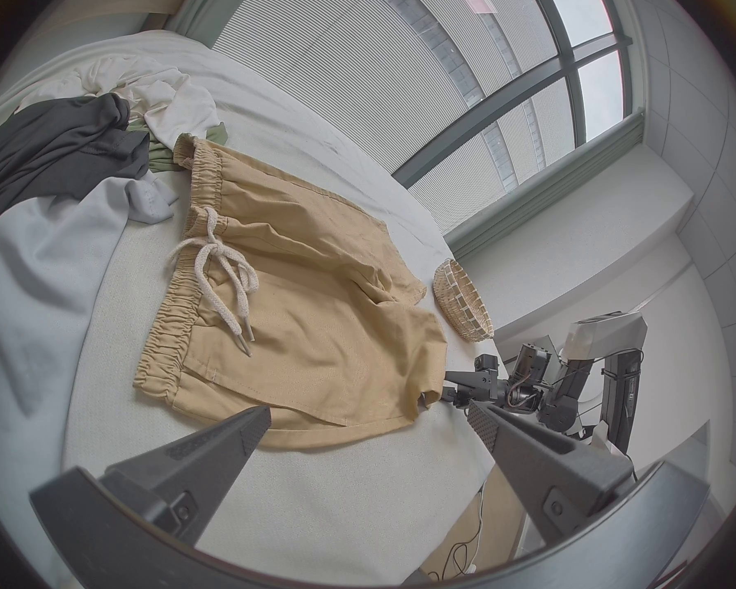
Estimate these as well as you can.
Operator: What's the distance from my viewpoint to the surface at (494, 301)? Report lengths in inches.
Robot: About 72.2 in from the camera.
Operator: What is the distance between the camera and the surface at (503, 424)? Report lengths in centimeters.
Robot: About 6.5 cm from the camera.
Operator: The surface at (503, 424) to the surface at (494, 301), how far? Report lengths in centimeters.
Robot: Just about 210.3 cm.
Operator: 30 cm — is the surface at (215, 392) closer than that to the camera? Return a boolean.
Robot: true
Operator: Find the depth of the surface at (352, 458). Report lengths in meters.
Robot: Close to 0.178 m.
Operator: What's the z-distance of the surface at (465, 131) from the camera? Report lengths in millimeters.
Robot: Roughly 1064 mm from the viewpoint.
